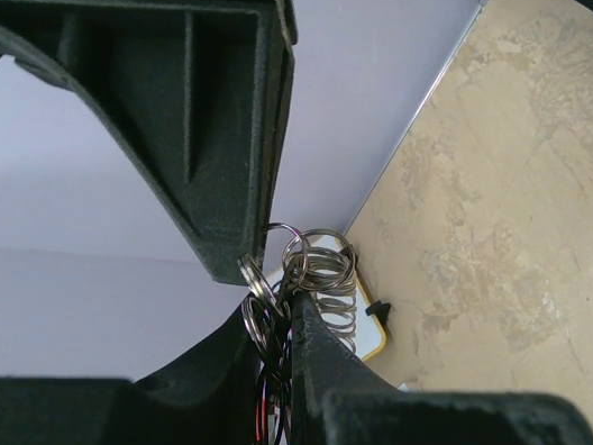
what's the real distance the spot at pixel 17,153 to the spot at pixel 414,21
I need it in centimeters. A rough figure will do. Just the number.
65
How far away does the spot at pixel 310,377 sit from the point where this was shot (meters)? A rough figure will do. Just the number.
0.08
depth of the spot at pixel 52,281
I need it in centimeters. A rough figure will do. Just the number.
82
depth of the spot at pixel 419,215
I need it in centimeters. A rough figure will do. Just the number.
67
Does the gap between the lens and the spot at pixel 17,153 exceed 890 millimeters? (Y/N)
N.
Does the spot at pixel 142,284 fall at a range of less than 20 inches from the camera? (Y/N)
N.
